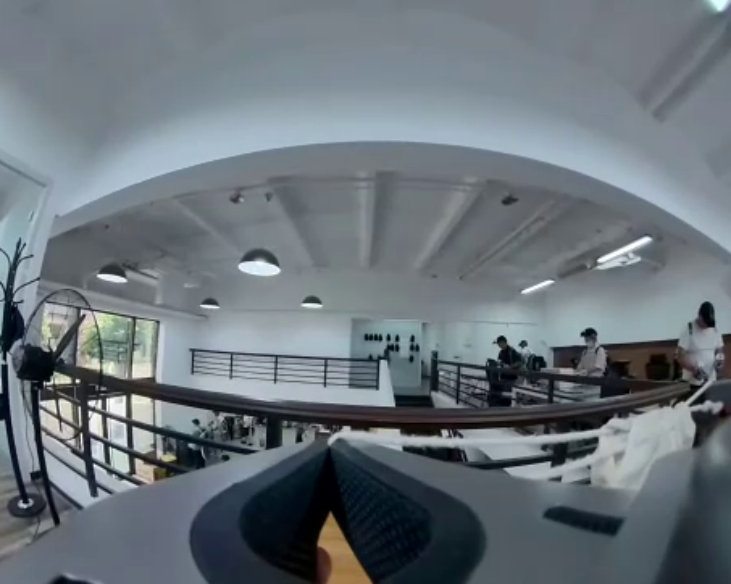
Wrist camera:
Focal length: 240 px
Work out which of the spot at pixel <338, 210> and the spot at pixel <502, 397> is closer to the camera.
Depth-wise, of the spot at pixel <338, 210> and the spot at pixel <502, 397>, the nearer is the spot at pixel <502, 397>.
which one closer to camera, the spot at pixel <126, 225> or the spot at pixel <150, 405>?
Of the spot at pixel <126, 225> and the spot at pixel <150, 405>, the shallower in depth is the spot at pixel <126, 225>.
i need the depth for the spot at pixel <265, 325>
The spot at pixel <265, 325> has a depth from the camera of 21.7 ft.
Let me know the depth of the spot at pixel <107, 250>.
The distance between the lens and the spot at pixel <107, 250> is 11.0 ft.
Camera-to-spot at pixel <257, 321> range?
The spot at pixel <257, 321> has a depth from the camera of 21.7 ft.
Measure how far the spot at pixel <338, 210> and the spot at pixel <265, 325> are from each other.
The vector from the spot at pixel <338, 210> to the spot at pixel <265, 325> has a length of 13.5 ft.
